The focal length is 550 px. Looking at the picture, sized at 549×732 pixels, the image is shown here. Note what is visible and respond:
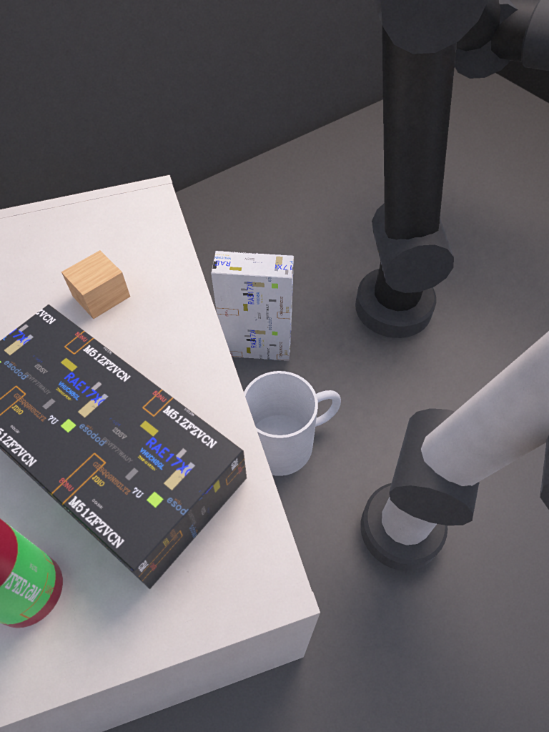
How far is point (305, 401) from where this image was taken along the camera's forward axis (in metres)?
0.65

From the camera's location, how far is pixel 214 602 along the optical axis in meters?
0.35

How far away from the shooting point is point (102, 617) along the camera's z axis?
13.75 inches

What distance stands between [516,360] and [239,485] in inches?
8.02

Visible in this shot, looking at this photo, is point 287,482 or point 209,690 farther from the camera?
point 287,482

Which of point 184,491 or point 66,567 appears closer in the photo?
point 184,491

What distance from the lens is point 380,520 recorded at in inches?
23.73

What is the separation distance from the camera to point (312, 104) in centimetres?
103.6

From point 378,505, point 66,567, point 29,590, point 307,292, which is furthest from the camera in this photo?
point 307,292

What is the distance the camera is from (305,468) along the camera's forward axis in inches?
26.51

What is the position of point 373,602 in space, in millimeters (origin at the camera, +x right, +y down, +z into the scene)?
(106, 252, 589)

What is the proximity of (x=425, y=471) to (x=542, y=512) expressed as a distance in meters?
0.29

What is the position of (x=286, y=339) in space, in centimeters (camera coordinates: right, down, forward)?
(1.5, -3.5, 71.9)

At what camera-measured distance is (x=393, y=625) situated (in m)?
0.58

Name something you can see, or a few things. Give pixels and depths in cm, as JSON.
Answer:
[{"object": "mug", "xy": [287, 414], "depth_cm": 70.6}, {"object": "block", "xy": [96, 284], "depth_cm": 46.2}]

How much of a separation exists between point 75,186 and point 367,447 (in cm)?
59.5

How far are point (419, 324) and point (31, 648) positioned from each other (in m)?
0.59

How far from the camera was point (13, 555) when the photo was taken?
0.29 meters
